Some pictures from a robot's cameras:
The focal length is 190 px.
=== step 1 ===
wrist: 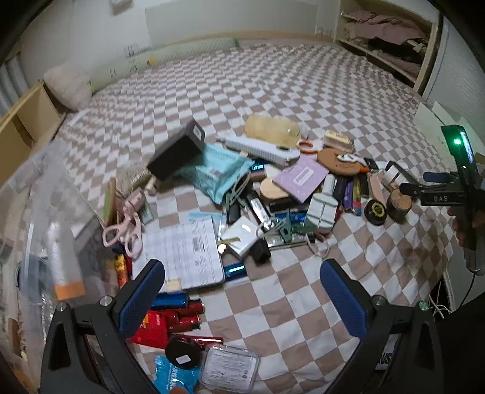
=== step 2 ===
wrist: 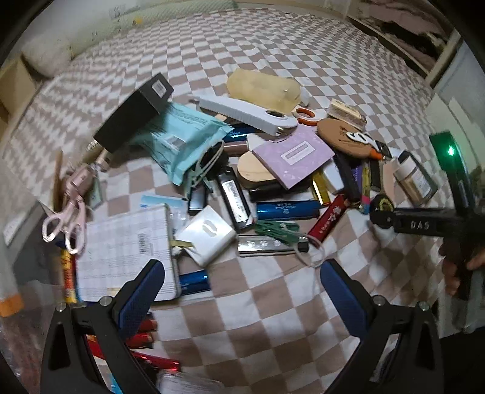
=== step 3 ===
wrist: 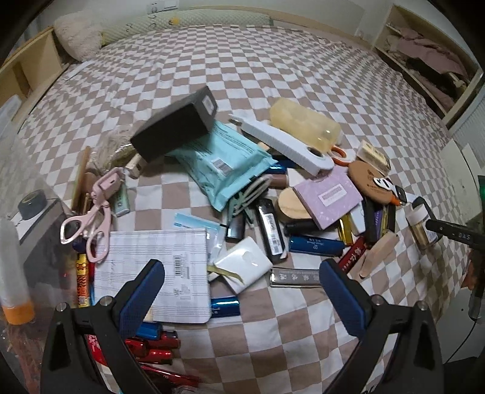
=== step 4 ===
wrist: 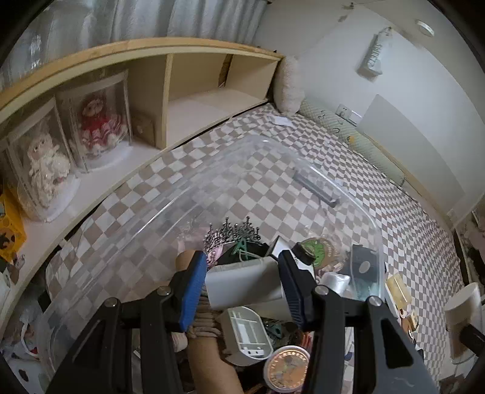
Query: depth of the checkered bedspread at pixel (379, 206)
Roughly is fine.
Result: The depth is 66 cm.
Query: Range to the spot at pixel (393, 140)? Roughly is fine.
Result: Maybe 87 cm.
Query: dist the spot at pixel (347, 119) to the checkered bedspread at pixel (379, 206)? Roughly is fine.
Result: It's about 66 cm.
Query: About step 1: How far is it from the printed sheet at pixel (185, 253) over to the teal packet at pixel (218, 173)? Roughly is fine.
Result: Around 14 cm.
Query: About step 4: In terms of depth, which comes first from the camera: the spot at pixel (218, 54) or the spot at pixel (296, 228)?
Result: That would be the spot at pixel (296, 228).
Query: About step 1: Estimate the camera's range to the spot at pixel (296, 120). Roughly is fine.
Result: About 43 cm.
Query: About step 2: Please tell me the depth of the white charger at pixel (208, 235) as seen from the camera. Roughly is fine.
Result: Somewhere near 18 cm.
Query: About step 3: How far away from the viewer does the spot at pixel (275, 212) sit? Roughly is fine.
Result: It's about 23 cm away.
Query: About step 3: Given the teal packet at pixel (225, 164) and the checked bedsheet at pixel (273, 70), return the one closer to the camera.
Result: The teal packet is the nearer one.
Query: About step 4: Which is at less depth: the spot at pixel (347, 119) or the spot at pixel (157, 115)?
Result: The spot at pixel (157, 115) sits closer.
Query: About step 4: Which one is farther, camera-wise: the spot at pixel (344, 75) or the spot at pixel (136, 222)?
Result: The spot at pixel (344, 75), by depth.
